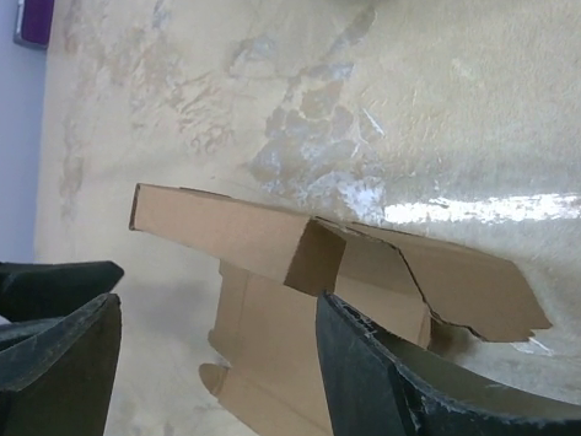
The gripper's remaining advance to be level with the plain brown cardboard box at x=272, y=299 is 7.7 cm.
